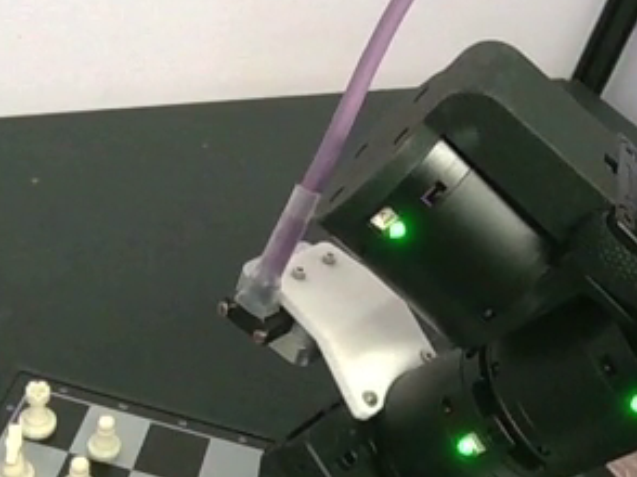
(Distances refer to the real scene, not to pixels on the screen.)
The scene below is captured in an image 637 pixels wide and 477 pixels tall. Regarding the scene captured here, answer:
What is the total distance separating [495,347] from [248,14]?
0.534m

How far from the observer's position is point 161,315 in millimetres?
507

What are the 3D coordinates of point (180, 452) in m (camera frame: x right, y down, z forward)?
(-0.068, 0.106, 0.412)

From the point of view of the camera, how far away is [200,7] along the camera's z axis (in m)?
0.703

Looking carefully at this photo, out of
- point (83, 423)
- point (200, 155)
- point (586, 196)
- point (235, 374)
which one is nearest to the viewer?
point (586, 196)

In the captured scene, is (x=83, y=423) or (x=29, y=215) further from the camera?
(x=29, y=215)

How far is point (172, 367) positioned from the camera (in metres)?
0.475

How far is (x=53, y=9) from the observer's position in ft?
2.113

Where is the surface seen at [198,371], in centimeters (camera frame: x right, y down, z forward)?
(-6.8, 7.6, 47.7)

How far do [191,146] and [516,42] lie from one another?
1.365 feet

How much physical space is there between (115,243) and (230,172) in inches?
5.02

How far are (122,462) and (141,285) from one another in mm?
148

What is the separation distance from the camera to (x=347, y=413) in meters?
0.295

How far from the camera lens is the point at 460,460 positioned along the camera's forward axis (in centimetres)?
26.6

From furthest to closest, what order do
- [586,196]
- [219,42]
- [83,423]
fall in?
[219,42], [83,423], [586,196]

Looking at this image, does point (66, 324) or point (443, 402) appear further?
point (66, 324)

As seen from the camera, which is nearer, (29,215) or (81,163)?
(29,215)

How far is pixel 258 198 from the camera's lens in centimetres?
62.6

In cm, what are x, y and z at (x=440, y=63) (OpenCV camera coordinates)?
(12.3, -17.5, 87.8)

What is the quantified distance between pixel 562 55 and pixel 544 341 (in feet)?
2.557

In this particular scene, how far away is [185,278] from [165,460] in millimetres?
156

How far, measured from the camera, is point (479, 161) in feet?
0.706

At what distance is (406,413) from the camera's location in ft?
0.927
